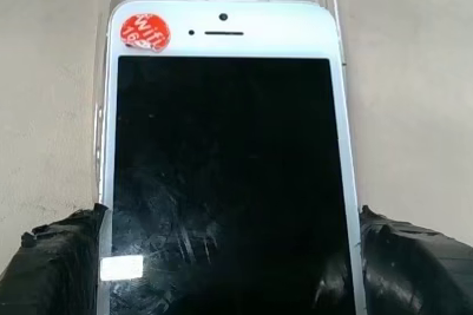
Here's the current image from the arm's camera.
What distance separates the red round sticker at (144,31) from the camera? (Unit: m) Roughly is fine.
The red round sticker at (144,31) sits about 0.12 meters away.
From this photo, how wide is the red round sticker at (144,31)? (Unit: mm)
Just about 12 millimeters.
